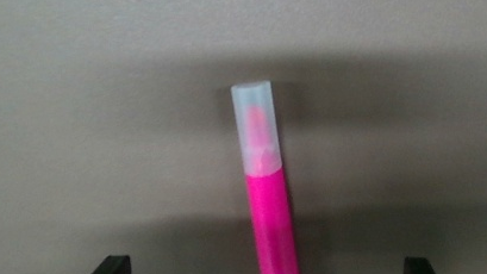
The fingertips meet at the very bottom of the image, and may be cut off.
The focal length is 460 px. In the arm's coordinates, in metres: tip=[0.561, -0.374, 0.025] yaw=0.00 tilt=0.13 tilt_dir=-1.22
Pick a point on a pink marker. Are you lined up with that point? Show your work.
Pink marker: pixel (270, 220)
Spot straight below the gripper: (269, 230)
Error right in the image ≈ 0.001 m
Error up in the image ≈ 0.004 m
Image right, in the arm's axes = (cos(yaw), sin(yaw)) = (cos(0.00), sin(0.00)) = (1.000, 0.000)
Image up, in the arm's axes = (-sin(yaw), cos(yaw)) = (0.000, 1.000)
Move = error right × image right + error up × image up = 0.001 × (1.000, 0.000) + 0.004 × (0.000, 1.000) = (0.001, 0.004) m
Target = tip + move = (0.561, -0.374) + (0.001, 0.004) = (0.562, -0.370) m
Length of the move = √(0.001² + 0.004²) = 0.004 m
Lined up (within 0.02 m)? 0.004 < 0.02, so yes
